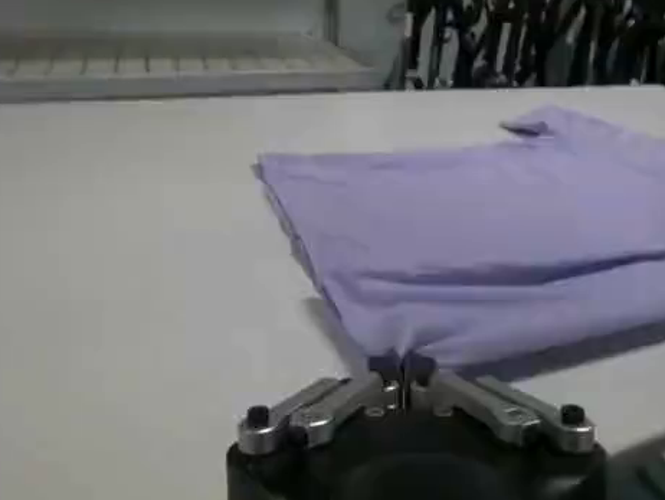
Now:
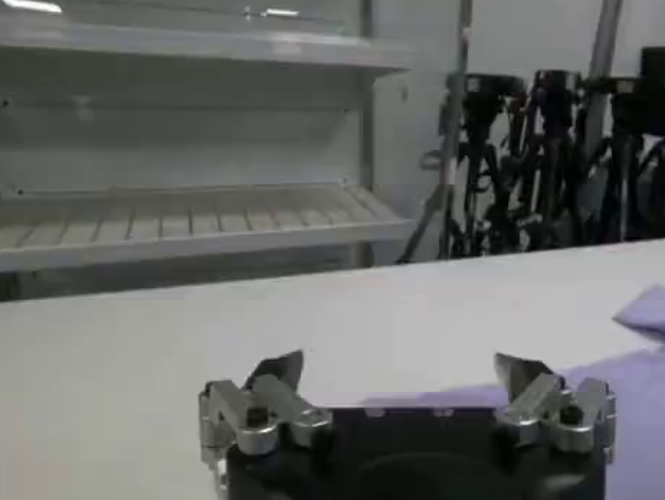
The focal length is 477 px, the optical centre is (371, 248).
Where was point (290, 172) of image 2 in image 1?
[252, 19]
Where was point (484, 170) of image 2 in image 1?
[449, 20]
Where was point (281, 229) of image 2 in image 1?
[240, 72]
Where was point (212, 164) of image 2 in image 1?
[169, 7]
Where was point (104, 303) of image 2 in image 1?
[56, 109]
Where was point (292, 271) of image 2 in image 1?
hidden
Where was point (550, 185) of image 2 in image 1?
[519, 41]
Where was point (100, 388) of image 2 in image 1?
[54, 163]
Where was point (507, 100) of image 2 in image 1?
out of view
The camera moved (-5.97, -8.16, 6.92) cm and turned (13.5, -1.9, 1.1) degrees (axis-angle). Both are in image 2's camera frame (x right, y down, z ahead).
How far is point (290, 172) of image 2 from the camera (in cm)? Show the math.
Same point in image 1: (252, 19)
Lens distortion: small
With the camera's turn undone = (252, 19) rotated by (-13.5, 1.9, -1.1) degrees = (274, 148)
Disparity in y = 148 − 172 = -24 px
Pixels from centre = 148 − 248 = -100 px
Depth = (focal length × move down − pixels from centre × move ahead) / disparity = (477 × (-8.16) − (-100) × 6.92) / (-24) = (-3892.32 − (-692)) / (-24) = -3200.32 / (-24) = 133.3 cm
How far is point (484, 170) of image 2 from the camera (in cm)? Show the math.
Same point in image 1: (449, 20)
Lens distortion: small
With the camera's turn undone = (449, 20) rotated by (-13.5, 1.9, -1.1) degrees = (456, 144)
Disparity in x = 456 − 484 = -28 px
Pixels from centre = 456 − 371 = 85 px
Depth = (focal length × move right − pixels from centre × move ahead) / disparity = (477 × (-5.97) − 85 × 6.92) / (-28) = (-2847.69 − 588.2) / (-28) = -3435.89 / (-28) = 122.7 cm
